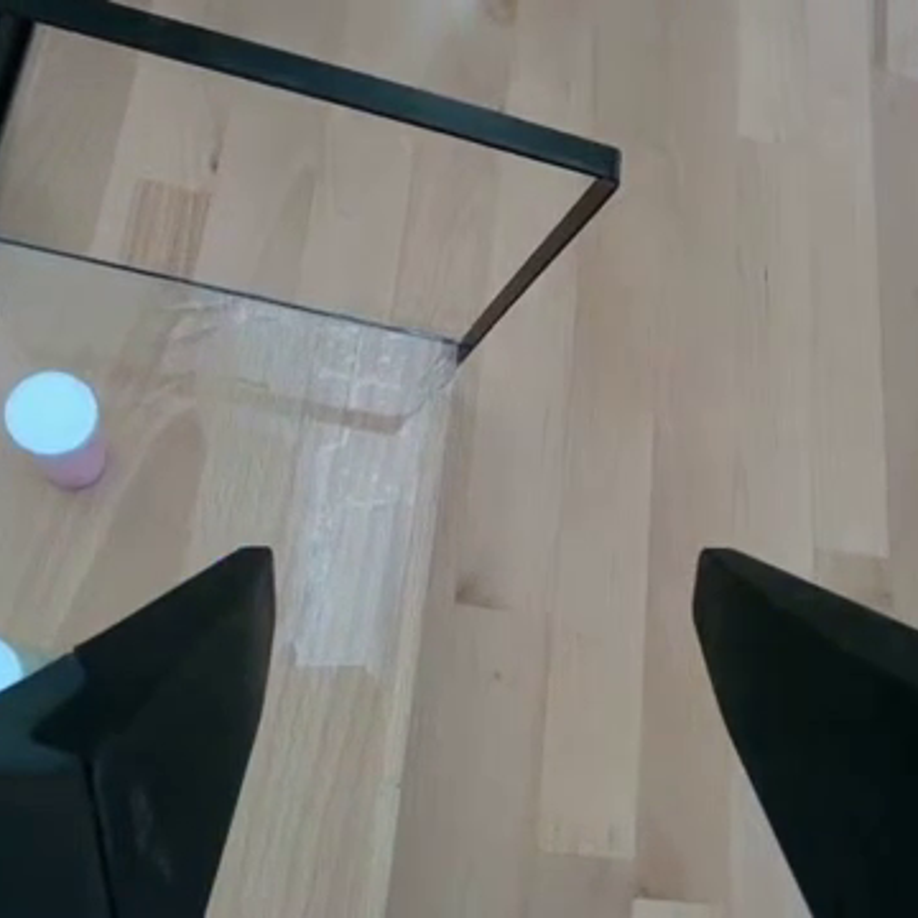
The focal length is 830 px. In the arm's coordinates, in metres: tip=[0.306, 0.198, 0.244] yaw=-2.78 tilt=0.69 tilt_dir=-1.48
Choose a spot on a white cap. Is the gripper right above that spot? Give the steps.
White cap: at (52, 409)
Where the gripper would land: (308, 667)
Offset right in the image ≈ -0.086 m
Offset up in the image ≈ 0.071 m
Image right, in the arm's axes = (cos(yaw), sin(yaw)) = (cos(-2.78), sin(-2.78)) = (-0.935, -0.354)
Image up, in the arm's axes = (-sin(yaw), cos(yaw)) = (0.354, -0.935)
Move = offset right · image right + offset up · image up = -0.086 · (-0.935, -0.354) + 0.071 · (0.354, -0.935) = (0.106, -0.036) m
New position = tip + move = (0.306, 0.198) + (0.106, -0.036) = (0.412, 0.162) m
Length of the move = √(0.106² + (-0.036)²) = 0.112 m
Lined up (within 0.02 m)? 0.112 ≥ 0.02, so no
